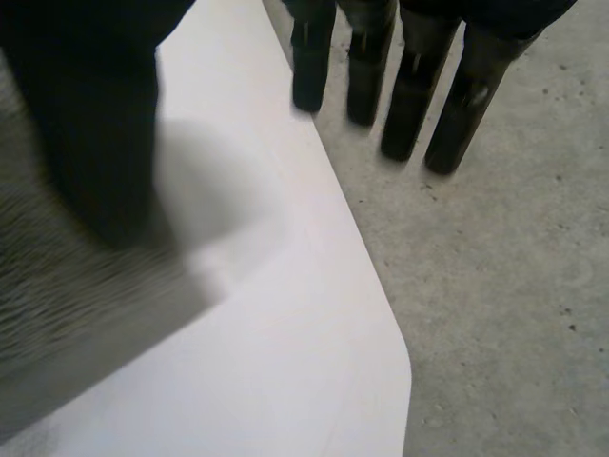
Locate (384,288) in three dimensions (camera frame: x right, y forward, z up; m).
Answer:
(0.121, 0.541, -0.090)

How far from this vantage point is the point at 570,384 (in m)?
0.482

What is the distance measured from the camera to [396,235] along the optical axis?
0.519m

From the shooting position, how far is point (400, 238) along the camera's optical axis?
518 millimetres

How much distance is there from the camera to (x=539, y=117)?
42.5 cm

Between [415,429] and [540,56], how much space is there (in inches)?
21.48

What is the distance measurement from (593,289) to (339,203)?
1.062ft

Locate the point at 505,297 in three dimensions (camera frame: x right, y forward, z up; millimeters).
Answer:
(267, 486, -94)

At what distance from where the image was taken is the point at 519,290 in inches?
18.84

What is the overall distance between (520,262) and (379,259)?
17.8cm

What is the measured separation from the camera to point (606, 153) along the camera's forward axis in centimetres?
41.0

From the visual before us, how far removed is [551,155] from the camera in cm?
43.0

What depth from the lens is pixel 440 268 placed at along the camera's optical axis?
50.8 centimetres

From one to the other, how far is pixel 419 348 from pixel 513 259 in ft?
0.607

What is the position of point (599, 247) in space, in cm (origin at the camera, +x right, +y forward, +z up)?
(34.8, 43.4, -2.5)

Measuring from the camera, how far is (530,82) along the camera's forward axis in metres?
0.419

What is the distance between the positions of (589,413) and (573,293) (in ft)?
0.546

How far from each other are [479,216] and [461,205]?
0.025 meters
